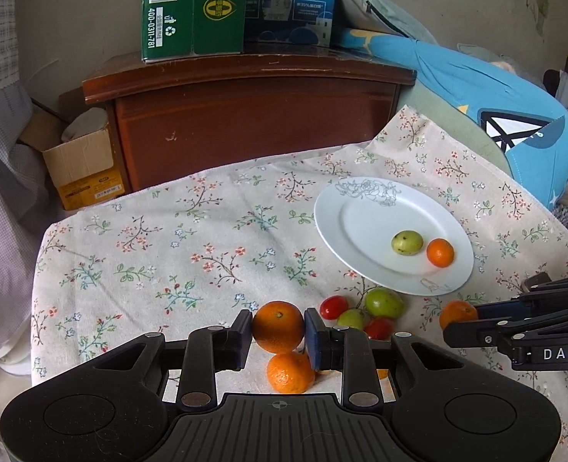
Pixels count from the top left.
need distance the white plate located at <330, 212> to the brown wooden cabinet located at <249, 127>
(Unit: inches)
6.2 in.
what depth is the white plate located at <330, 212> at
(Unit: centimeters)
32.7 cm.
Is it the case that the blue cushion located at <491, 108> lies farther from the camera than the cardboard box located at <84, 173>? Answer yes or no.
No.
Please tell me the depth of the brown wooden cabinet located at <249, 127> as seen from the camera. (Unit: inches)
14.4 in.
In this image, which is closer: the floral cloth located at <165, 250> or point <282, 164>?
The floral cloth located at <165, 250>.
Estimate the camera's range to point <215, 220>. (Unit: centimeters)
31.1 cm.
